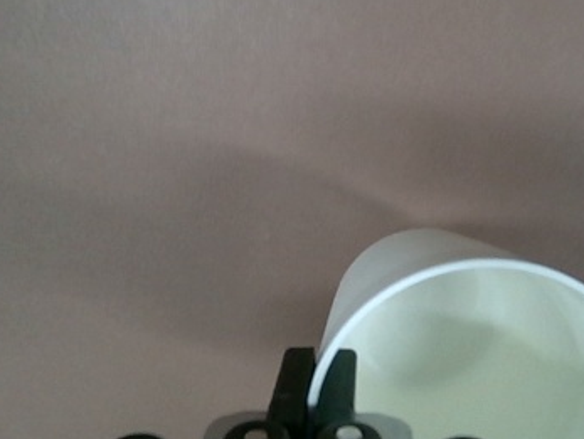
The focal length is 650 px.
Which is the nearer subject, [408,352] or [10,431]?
[408,352]

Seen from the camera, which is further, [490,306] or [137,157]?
[137,157]

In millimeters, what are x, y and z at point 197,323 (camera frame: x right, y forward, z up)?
(-35, 259, -39)

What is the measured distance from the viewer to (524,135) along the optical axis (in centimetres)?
22.6

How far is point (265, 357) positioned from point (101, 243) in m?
0.076

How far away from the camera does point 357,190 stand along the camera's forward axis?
239 mm

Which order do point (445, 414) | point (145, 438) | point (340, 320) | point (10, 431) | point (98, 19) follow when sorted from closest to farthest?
point (145, 438)
point (340, 320)
point (445, 414)
point (98, 19)
point (10, 431)

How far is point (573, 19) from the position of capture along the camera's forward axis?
215 mm

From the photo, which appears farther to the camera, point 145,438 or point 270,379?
point 270,379

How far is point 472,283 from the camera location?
21.8cm

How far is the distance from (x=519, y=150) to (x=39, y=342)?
198mm

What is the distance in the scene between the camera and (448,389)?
0.217 metres

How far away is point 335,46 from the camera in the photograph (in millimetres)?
228

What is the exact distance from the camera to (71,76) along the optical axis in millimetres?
243

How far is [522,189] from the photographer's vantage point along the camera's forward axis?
231 mm

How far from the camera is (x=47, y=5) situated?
23.8cm

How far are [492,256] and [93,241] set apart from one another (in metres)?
0.162

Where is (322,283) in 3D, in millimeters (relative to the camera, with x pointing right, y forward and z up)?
(12, 249, -24)

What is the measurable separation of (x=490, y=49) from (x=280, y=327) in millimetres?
129

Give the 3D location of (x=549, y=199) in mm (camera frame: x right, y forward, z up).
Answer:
(94, 230, 7)

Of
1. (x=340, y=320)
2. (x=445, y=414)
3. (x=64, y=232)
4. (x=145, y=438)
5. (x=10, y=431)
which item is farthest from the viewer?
(x=10, y=431)

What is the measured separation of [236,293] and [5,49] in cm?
12.3

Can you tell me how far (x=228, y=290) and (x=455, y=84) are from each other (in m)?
0.114
